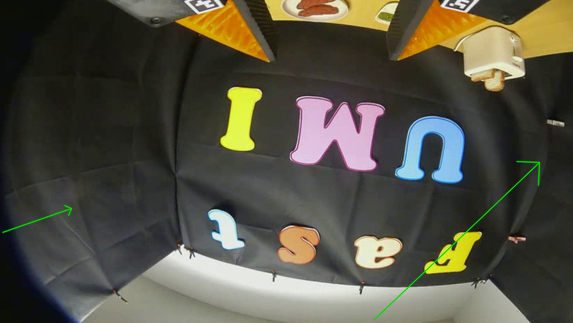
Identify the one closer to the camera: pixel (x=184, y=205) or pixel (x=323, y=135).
Pixel (x=323, y=135).
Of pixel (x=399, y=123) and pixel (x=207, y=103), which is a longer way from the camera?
Pixel (x=207, y=103).
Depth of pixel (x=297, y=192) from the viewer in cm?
Approx. 96cm.
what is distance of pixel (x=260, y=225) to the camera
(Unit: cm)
Approx. 105cm.
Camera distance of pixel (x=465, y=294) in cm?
Approx. 106cm.
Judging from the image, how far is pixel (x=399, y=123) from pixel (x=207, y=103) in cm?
Approx. 81cm.
